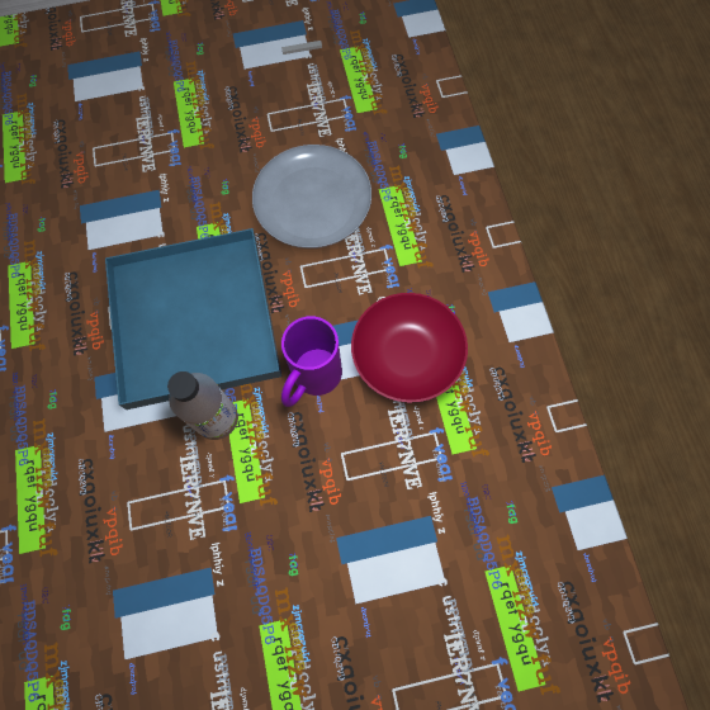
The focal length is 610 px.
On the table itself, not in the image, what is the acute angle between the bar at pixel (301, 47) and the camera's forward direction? 82°.
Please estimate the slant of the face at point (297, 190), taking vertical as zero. 90°.
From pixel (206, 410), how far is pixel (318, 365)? 134 mm.
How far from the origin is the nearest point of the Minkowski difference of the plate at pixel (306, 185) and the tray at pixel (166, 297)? 13 mm.
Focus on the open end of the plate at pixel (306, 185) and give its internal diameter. 168 mm.
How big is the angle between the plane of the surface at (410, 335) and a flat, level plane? 0°.
